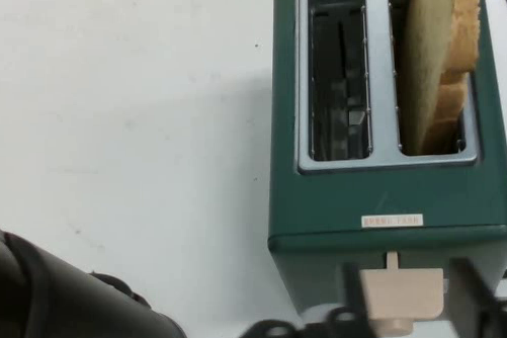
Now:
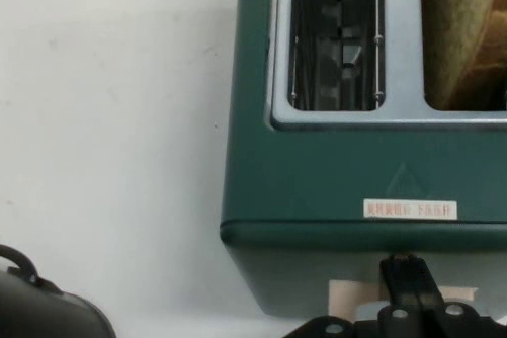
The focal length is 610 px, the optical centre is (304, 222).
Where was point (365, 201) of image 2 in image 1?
[362, 217]
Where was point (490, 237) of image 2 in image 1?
[446, 236]
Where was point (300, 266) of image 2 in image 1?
[322, 267]
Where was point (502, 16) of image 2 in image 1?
[448, 88]
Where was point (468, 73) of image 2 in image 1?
[431, 129]
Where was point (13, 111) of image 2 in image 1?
[100, 177]
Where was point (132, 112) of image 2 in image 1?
[191, 172]
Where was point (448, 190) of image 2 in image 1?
[417, 207]
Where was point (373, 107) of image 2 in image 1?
[367, 156]
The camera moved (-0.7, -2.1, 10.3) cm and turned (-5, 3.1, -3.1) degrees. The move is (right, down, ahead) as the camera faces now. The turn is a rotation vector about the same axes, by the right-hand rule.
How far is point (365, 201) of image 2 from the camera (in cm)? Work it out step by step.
Match in image 1: (362, 217)
Lens distortion: small
Corrected for the turn = (362, 217) rotated by (5, -3.1, 3.1) degrees = (331, 166)
Disparity in y = 166 - 201 = -35 px
Pixels from centre = 166 - 222 = -56 px
Depth = (focal length * move down - pixels from centre * move ahead) / disparity = (610 * (-2.1) - (-56) * 10.3) / (-35) = (-1281 - (-576.8)) / (-35) = -704.2 / (-35) = 20.1 cm
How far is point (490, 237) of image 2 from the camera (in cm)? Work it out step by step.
Match in image 1: (446, 236)
Lens distortion: small
Corrected for the turn = (446, 236) rotated by (5, -3.1, 3.1) degrees = (412, 190)
Disparity in x = 412 - 490 = -78 px
Pixels from centre = 412 - 304 = 108 px
Depth = (focal length * move right - pixels from centre * move ahead) / disparity = (610 * (-0.7) - 108 * 10.3) / (-78) = (-427 - 1112.4) / (-78) = -1539.4 / (-78) = 19.7 cm
